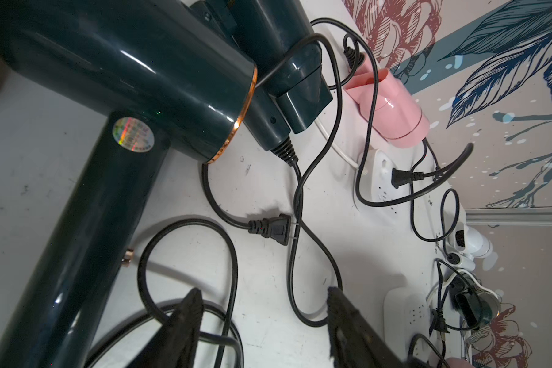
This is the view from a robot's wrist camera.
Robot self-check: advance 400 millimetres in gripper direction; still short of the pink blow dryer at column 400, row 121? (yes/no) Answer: no
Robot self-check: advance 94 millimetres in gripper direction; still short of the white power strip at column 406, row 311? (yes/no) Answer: yes
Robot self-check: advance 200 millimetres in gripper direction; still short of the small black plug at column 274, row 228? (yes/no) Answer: no
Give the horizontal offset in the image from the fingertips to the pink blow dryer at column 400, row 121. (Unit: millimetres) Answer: right 216 millimetres
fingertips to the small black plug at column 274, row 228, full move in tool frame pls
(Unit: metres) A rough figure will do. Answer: right 0.01 metres, down 0.04 metres and forward 0.09 metres
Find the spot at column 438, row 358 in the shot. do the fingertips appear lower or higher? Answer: higher
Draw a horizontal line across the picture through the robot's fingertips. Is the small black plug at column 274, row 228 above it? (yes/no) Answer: yes
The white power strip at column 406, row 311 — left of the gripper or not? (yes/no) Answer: no
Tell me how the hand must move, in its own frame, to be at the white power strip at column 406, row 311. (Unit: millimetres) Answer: right 206 millimetres, down 204 millimetres and forward 122 millimetres
